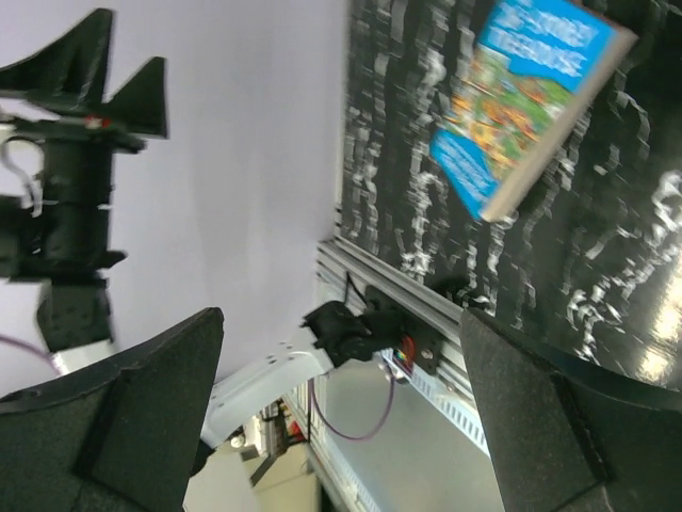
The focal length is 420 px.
Q: Give me the side offset to the blue cartoon cover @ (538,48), measured from the fingertips. Tell me briefly.
A: Just about 17.9 centimetres to the right.
Q: How much approach distance remains between the fingertips and the blue cartoon cover? Tell me briefly.
A: About 30.8 centimetres, forward only.
